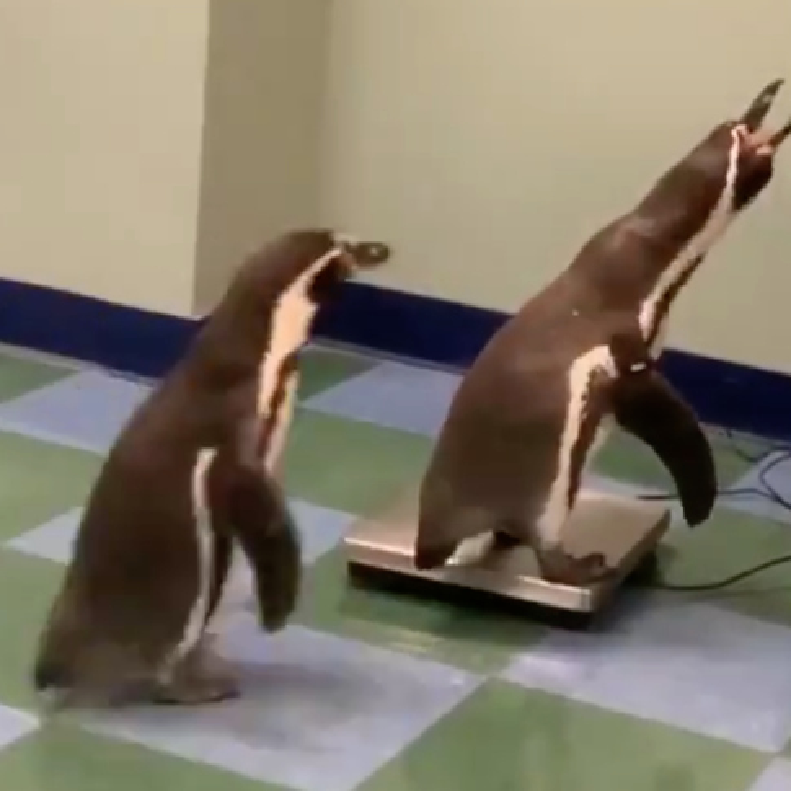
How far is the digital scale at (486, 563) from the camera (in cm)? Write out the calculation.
Opposite edges: (358, 520), (641, 565)
Real size ≈ 33.2 cm
Size in pixels = √((641 - 358)² + (565 - 520)²) = 287 px
Focal length ≈ 2080 px
Distance from the camera = focal length · real size / size in pixels = 2080 · 33.2 / 287 = 240.6 cm
